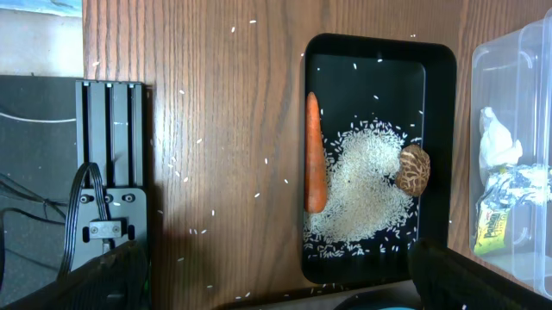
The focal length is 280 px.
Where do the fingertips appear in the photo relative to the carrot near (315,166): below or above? below
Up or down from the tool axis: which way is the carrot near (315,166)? down
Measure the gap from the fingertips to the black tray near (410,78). 0.336 meters
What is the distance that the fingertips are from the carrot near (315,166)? 0.220 meters
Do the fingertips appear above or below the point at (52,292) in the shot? above
